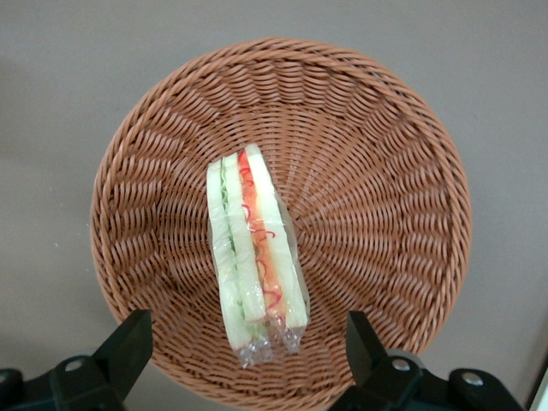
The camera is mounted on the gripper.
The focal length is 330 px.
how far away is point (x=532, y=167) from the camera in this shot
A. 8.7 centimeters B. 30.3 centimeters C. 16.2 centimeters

B

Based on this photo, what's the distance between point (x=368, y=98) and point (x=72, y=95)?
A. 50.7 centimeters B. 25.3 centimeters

B

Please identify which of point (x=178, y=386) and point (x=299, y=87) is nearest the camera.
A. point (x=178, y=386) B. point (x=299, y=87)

B

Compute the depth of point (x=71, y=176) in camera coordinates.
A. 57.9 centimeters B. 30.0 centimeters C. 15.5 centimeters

B

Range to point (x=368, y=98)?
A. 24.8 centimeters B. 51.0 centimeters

A

